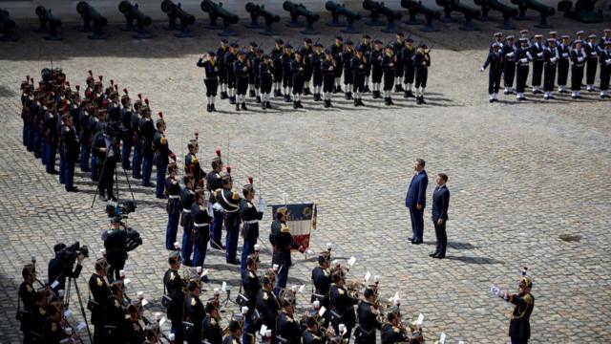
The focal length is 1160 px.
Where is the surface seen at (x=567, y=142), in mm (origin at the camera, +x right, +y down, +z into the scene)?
(6411, -712, 28391)

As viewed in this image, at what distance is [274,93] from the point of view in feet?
105

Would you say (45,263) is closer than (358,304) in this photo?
No

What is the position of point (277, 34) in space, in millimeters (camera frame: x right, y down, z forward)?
(-940, -4571, 38719)

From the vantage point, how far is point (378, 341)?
17.6 m

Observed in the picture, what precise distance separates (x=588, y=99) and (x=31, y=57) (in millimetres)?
16339

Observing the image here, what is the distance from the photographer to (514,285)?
19.6 metres

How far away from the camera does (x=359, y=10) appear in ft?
140

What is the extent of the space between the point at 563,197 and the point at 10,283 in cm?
1154

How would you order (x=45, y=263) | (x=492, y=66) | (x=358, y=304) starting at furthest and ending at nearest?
(x=492, y=66) > (x=45, y=263) > (x=358, y=304)

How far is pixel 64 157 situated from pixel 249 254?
20.7 feet

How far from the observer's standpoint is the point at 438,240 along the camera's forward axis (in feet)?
68.5

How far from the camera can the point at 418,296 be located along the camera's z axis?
19.1 m

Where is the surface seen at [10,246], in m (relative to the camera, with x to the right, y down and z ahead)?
(-5.26, 1.32, 20.72)

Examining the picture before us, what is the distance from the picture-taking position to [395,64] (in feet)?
105

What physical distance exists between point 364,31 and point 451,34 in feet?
9.92

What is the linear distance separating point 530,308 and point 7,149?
14062 millimetres

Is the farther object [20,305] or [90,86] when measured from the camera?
[90,86]

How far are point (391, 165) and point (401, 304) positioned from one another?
7461 mm

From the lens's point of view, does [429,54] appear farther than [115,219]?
Yes

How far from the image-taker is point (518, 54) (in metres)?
32.6

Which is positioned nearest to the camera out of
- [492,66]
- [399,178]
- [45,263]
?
[45,263]

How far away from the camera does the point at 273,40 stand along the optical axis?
124 ft
